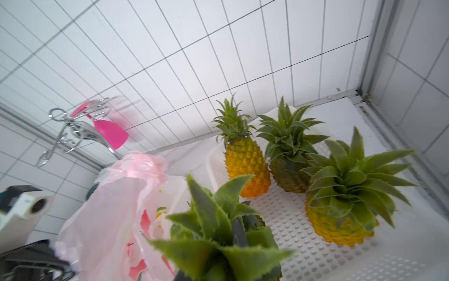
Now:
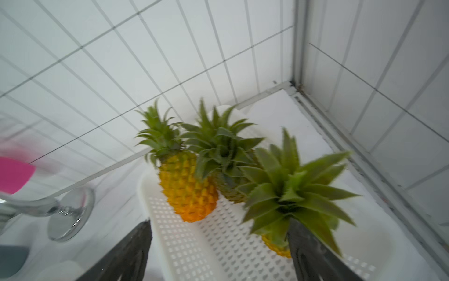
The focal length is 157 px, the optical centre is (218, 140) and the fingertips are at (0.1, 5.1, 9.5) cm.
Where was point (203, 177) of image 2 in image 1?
[269, 159]
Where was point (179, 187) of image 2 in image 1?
[242, 165]
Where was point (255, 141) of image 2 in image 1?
[319, 137]
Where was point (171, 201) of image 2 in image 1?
[233, 176]
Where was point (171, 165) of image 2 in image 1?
[238, 147]
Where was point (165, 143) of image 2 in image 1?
[237, 129]
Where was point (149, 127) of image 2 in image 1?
[222, 115]
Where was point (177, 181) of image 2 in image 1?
[242, 160]
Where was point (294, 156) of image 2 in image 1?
[361, 150]
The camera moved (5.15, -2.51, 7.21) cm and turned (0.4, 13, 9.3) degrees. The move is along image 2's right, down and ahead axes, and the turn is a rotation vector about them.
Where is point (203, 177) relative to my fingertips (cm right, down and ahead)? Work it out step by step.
Same point in image 1: (269, 159)
Lens distortion: small
Without the rotation = (269, 159) rotated by (-0.4, -13, -9.3) degrees = (234, 154)
Disparity in x = 234 - 203 = 31 px
Pixels from centre = 234 - 218 = 16 px
Depth = (focal length * move right - pixels from centre * move ahead) / disparity = (157 * 5.15 - 16 * 7.21) / 31 = (808.55 - 115.36) / 31 = 693.19 / 31 = 22.4 cm
Right of the camera ≈ -2.2 cm
Down from the camera ≈ 4.9 cm
From the fingertips = (right, down, depth) - fingertips = (-2.2, 4.9, 22.4) - (0.1, 5.1, 9.5) = (-2.3, -0.2, 12.9) cm
Is that point where the fingertips would close? no
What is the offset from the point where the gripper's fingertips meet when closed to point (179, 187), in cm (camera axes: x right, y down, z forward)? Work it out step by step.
Same point in image 1: (242, 165)
Lens distortion: small
Without the rotation = (242, 165) rotated by (-0.4, -13, -9.3) degrees = (210, 165)
Disparity in x = 210 - 179 = 31 px
Pixels from centre = 210 - 218 = -8 px
Depth = (focal length * move right - pixels from centre * move ahead) / disparity = (157 * 5.15 - (-8) * 7.21) / 31 = (808.55 - (-57.68)) / 31 = 866.23 / 31 = 27.9 cm
Right of the camera ≈ -7.0 cm
Down from the camera ≈ 7.8 cm
From the fingertips = (right, down, depth) - fingertips = (-7.0, 7.8, 27.9) - (0.1, 5.1, 9.5) = (-7.1, 2.7, 18.4) cm
Is that point where the fingertips would close? no
